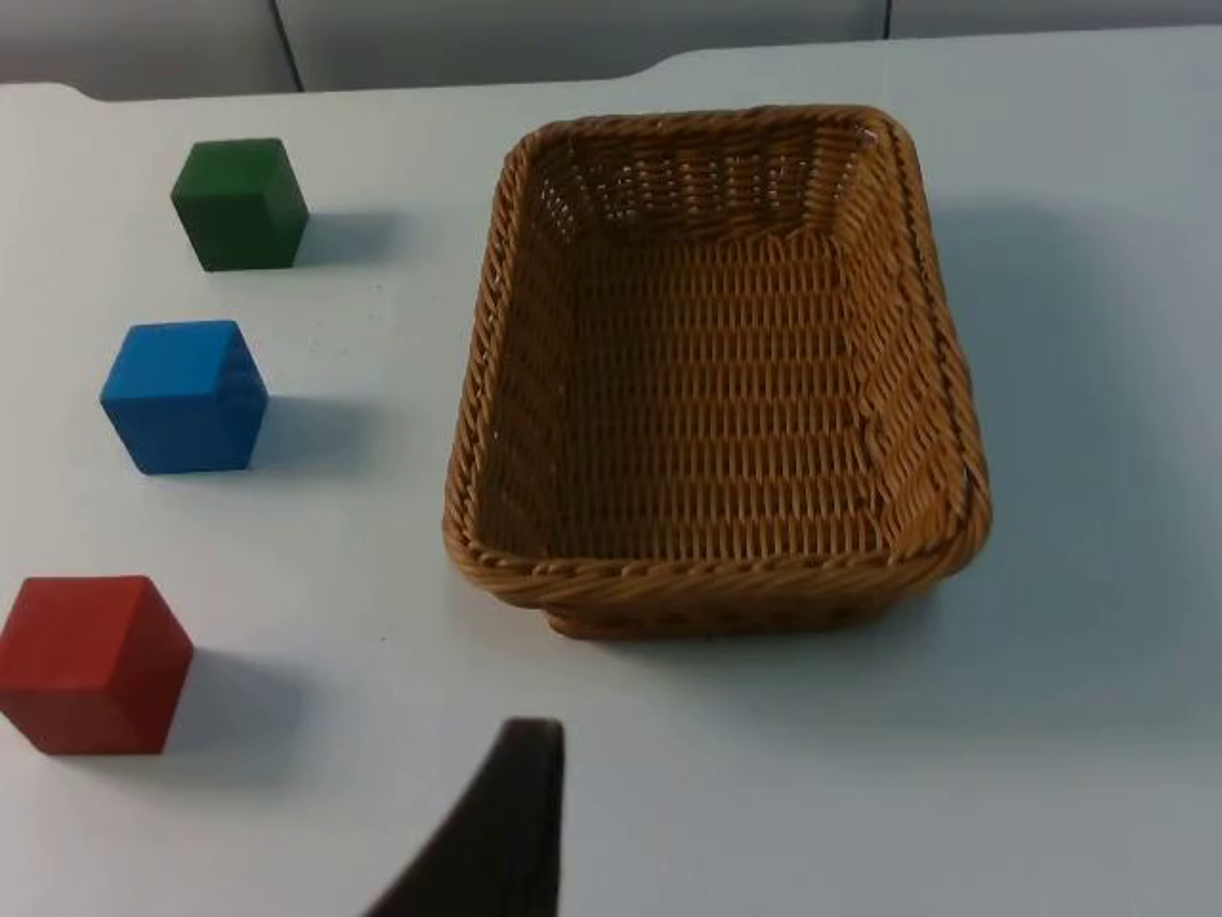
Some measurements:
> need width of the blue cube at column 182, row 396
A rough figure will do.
0.08 metres or so.
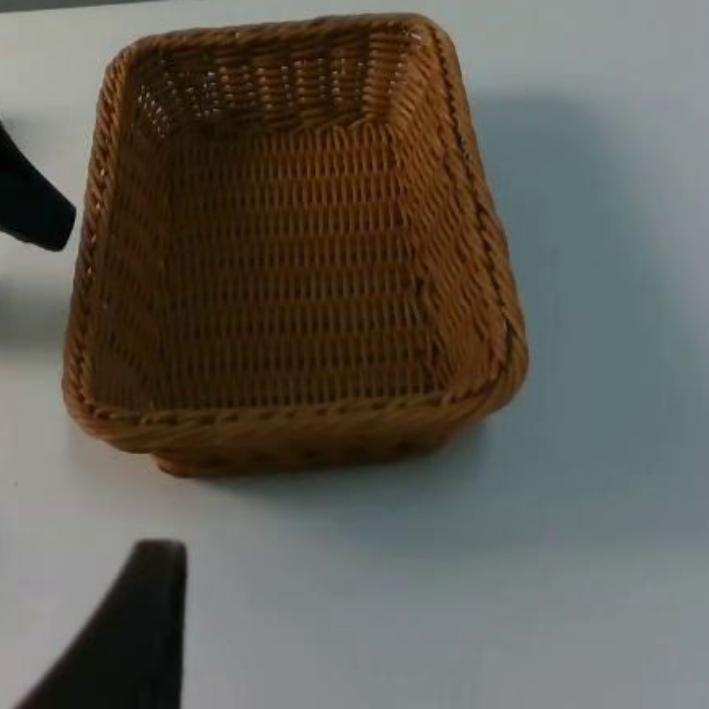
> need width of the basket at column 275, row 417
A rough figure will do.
0.20 metres or so.
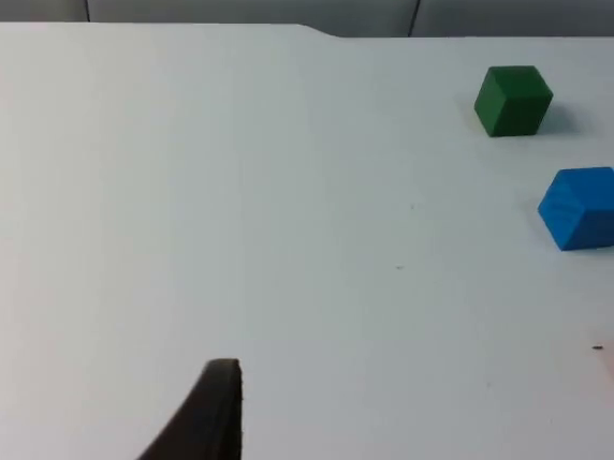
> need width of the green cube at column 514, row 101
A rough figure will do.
0.08 metres or so.
